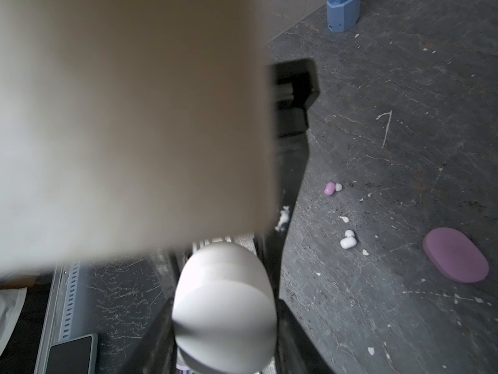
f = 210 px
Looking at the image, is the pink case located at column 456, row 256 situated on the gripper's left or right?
right
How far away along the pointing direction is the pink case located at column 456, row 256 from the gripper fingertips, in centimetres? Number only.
11.9
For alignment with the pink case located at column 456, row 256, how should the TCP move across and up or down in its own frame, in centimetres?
26.9 right, 8.8 down
